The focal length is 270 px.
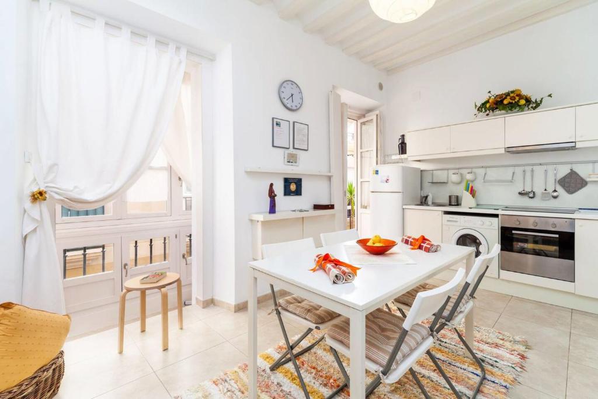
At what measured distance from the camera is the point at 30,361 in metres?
1.29

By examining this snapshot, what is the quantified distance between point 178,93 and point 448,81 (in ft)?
12.4

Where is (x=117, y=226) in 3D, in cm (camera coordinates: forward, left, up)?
(322, 216, -33)

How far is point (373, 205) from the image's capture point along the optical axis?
13.4 ft

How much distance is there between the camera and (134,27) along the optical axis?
96.5 inches

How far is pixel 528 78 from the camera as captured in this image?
11.2 feet

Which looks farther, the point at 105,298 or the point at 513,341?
the point at 105,298

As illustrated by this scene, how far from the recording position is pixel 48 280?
1927 mm

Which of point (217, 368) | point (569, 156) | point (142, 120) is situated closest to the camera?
point (217, 368)

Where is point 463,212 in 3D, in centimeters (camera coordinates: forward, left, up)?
(341, -207, -17)

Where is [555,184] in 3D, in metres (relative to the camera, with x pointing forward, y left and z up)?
(3.18, -3.01, 0.17)

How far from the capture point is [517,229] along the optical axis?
295cm

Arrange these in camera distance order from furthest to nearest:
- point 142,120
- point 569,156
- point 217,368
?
point 569,156 → point 142,120 → point 217,368

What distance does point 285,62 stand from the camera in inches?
126

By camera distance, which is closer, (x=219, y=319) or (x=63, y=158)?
(x=63, y=158)

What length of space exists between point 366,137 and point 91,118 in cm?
404

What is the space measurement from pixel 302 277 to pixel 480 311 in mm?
2356

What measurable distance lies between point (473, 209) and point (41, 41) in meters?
4.37

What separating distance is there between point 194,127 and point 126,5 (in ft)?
3.71

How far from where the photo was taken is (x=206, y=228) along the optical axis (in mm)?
2953

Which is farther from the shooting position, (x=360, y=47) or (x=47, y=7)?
(x=360, y=47)

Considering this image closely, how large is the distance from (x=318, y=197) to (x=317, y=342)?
1906 mm

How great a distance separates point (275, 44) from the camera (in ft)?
10.2
